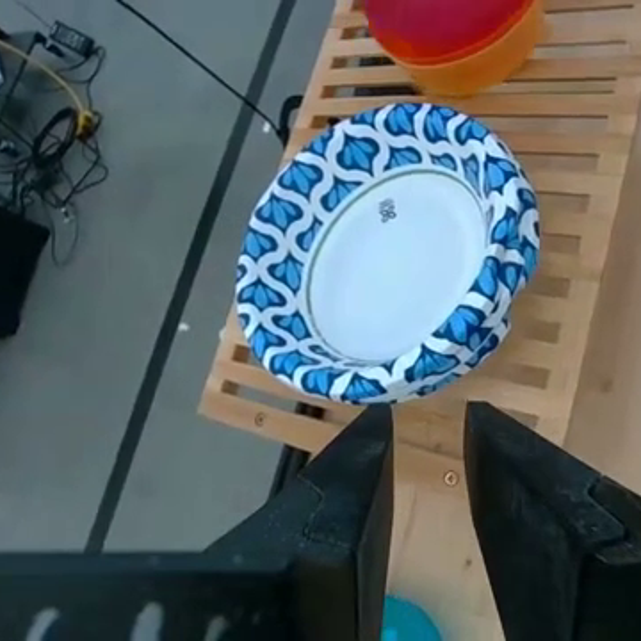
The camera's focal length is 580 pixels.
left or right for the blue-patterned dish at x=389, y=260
Left
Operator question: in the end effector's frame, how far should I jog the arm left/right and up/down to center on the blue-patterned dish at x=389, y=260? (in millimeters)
10 millimeters left, then 35 millimeters down
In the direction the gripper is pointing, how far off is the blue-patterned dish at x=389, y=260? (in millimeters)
281 millimeters
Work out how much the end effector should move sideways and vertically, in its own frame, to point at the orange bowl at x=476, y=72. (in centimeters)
4.5 centimeters right, then 8.2 centimeters up
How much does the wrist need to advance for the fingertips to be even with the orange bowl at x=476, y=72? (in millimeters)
299 millimeters
